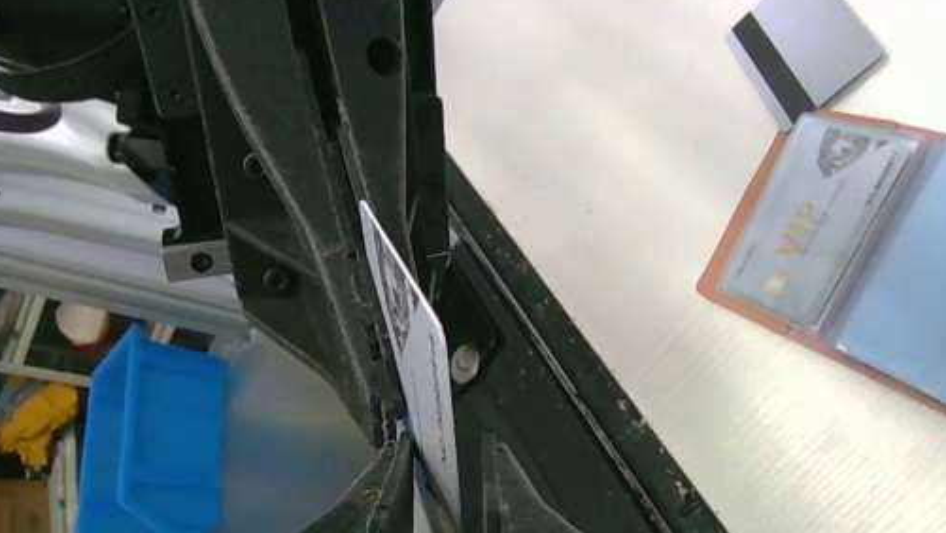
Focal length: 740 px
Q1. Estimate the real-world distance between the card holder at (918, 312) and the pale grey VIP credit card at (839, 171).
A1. about 7.8 centimeters

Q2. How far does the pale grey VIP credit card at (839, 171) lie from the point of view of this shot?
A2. about 33.5 centimeters

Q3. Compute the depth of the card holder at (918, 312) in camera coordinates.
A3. about 29.6 centimeters

